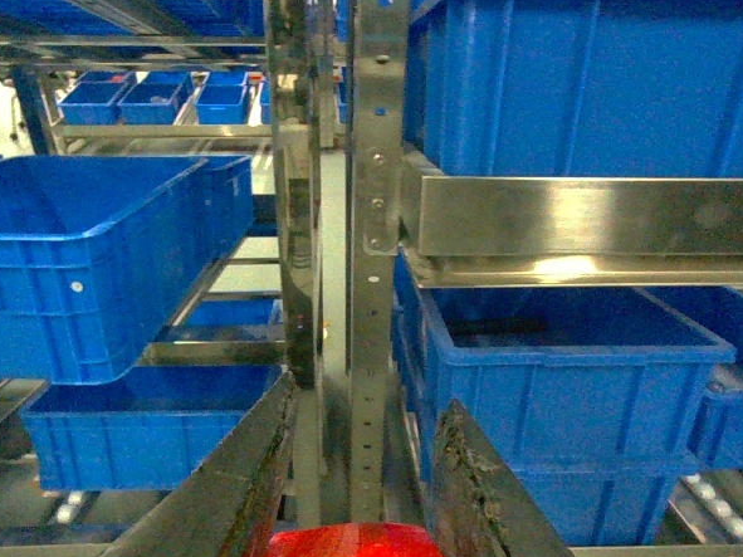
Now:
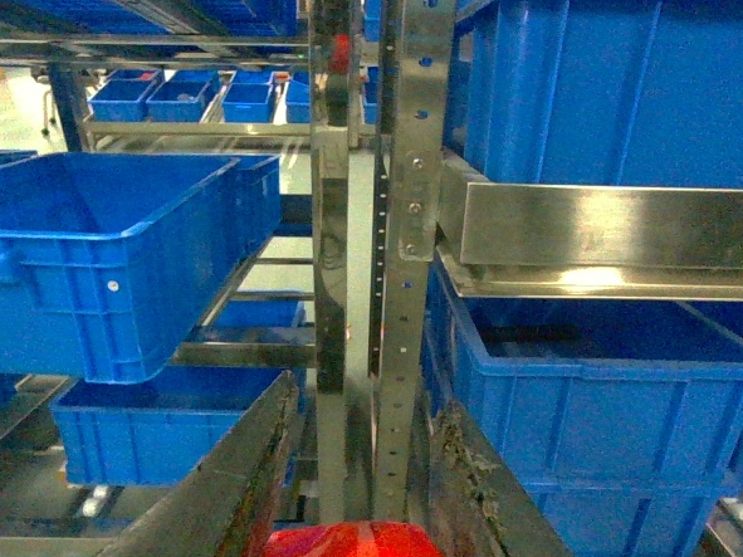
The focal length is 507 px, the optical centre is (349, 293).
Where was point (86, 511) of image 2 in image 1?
[60, 517]
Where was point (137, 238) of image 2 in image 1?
[100, 238]
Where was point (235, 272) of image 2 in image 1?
[207, 272]
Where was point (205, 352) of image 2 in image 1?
[177, 352]
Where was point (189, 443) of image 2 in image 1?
[164, 444]
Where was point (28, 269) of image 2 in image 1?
out of view
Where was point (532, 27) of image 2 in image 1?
[479, 24]
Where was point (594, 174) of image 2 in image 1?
[544, 165]
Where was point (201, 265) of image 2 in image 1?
[170, 266]
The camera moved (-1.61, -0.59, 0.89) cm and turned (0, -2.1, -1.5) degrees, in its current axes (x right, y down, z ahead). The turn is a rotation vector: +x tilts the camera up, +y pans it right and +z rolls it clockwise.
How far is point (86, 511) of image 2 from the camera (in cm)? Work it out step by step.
Match in image 1: (60, 517)
Lens distortion: small
Corrected for the turn = (60, 517) rotated by (0, 2.1, 1.5) degrees = (79, 505)
Parallax in x = 79 - 86 = -7 px, too small to triangulate
Depth ≈ 87.3 cm
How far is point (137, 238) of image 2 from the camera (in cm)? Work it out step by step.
Match in image 1: (100, 238)
Lens distortion: small
Corrected for the turn = (100, 238) rotated by (0, 2.1, 1.5) degrees = (124, 233)
Parallax in x = 124 - 137 = -13 px
Pixels from centre = 124 - 349 = -225 px
Depth = (focal length · move right - pixels from centre · move ahead) / parallax = (507 · (-1.61) - (-225) · 0.89) / (-13) = (-816.27 - (-200.25)) / (-13) = -616.02 / (-13) = 47.4 cm
